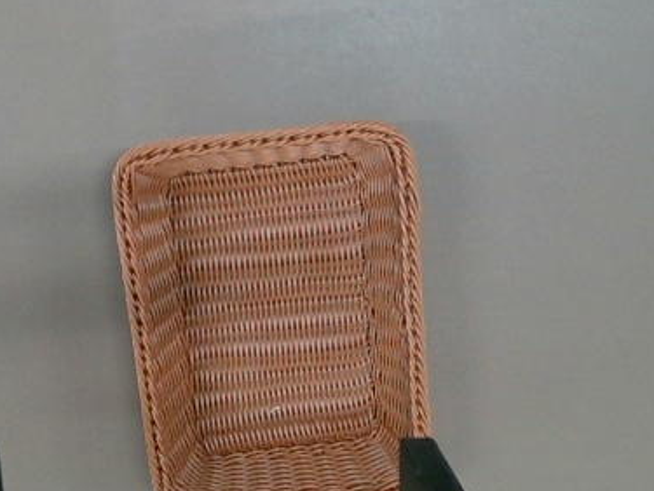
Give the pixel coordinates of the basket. 271,145
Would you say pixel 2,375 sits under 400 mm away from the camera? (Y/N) N
